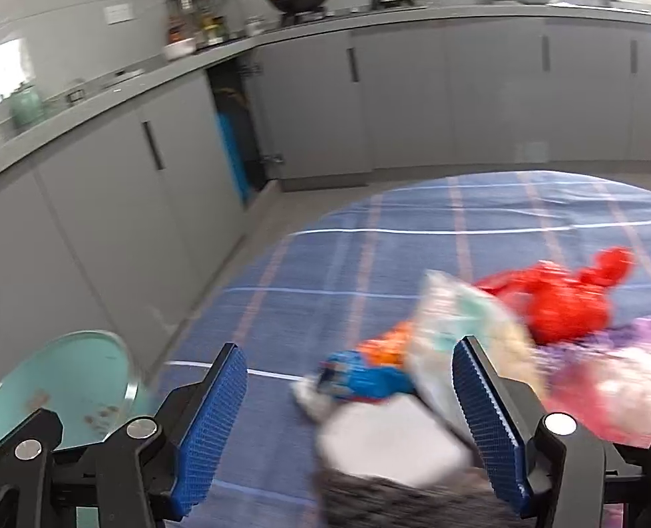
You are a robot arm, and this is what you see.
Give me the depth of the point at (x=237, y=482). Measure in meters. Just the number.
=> 0.214
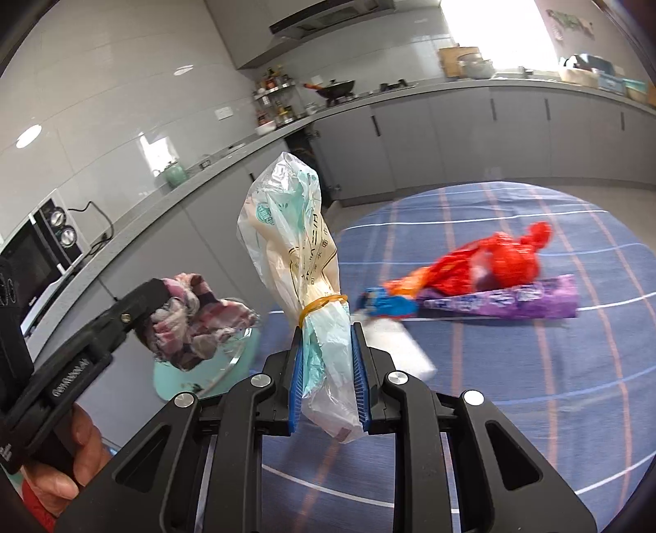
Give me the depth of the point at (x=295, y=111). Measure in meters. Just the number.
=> 2.032
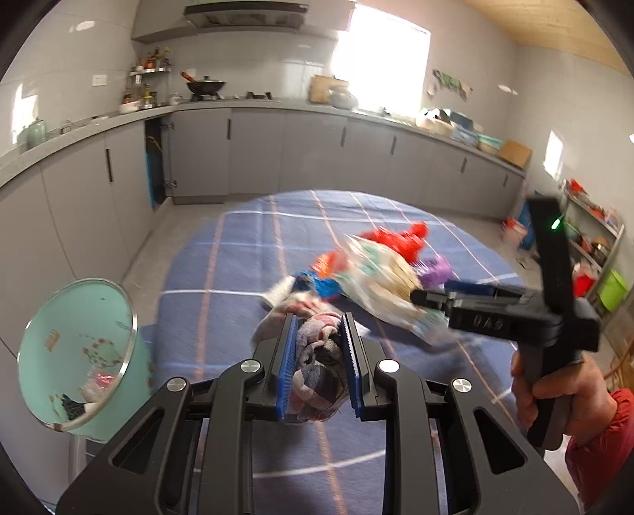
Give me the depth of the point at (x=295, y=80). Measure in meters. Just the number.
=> 1.724
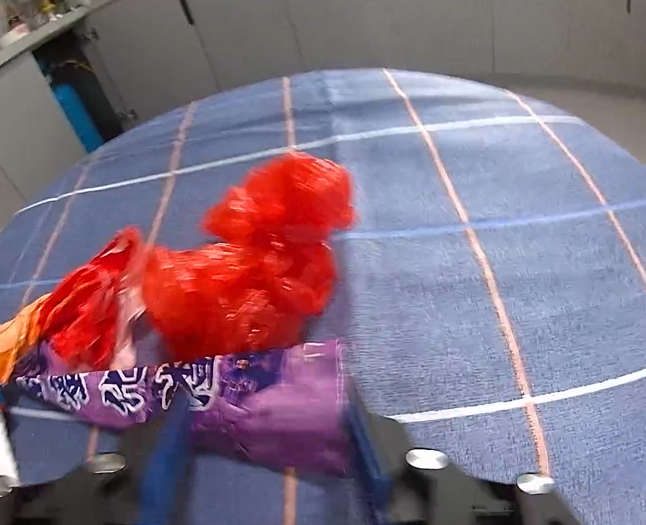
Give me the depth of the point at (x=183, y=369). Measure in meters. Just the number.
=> 0.117
